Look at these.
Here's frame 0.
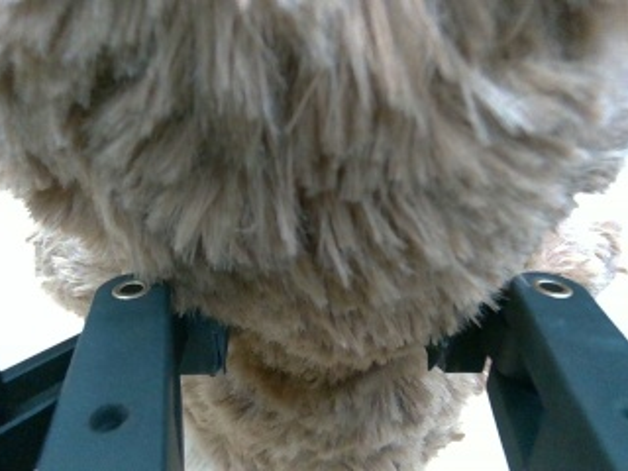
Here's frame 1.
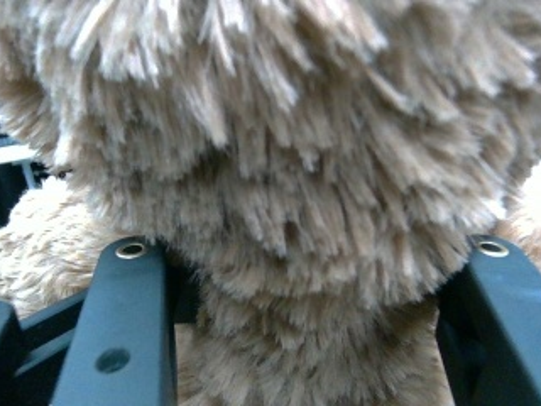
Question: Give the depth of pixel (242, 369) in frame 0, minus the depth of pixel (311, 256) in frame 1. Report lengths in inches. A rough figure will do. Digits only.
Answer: 1

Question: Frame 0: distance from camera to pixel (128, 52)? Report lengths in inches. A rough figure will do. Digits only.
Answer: 2

